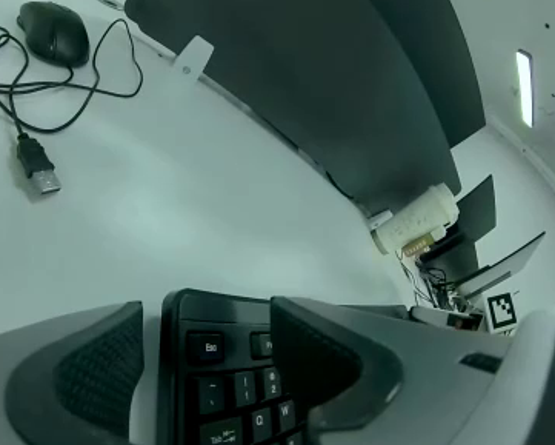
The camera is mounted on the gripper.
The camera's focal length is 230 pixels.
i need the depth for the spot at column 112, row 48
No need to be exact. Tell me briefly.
I'd estimate 7 in.
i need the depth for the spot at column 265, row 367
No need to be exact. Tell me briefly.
I'd estimate 4 in.
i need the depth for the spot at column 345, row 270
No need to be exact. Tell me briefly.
I'd estimate 13 in.
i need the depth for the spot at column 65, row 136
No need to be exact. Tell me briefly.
I'd estimate 4 in.
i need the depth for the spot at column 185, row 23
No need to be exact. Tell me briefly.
I'd estimate 9 in.
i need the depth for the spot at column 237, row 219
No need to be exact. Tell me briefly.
I'd estimate 8 in.
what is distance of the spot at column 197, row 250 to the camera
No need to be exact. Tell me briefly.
Depth: 6 in.
